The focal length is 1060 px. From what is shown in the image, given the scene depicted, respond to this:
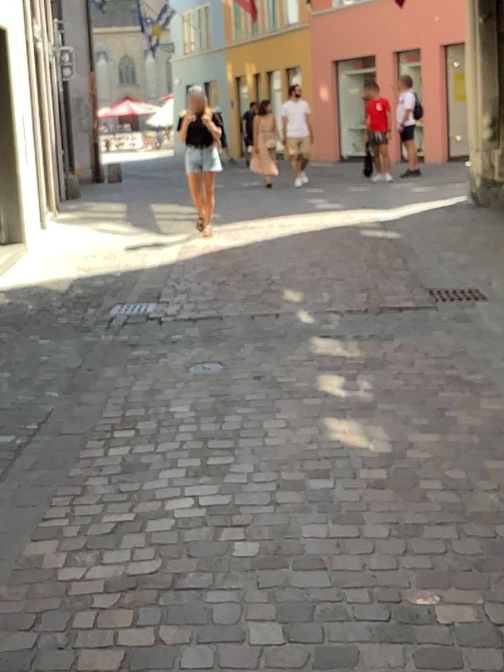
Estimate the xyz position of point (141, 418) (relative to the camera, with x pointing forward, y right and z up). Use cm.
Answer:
(486, -50, -37)

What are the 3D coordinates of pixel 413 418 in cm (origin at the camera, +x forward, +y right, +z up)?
(467, 69, -35)

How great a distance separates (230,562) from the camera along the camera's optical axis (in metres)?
3.30

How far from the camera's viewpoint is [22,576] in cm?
326

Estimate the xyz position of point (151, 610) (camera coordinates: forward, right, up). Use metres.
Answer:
(3.00, -0.28, -0.75)

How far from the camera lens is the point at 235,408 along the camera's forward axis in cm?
494

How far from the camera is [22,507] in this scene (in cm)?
383

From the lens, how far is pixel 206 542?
3452 millimetres

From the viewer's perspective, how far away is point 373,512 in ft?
12.0

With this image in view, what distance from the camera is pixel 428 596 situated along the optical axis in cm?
304

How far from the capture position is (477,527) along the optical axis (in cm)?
351

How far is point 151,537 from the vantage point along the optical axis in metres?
3.51
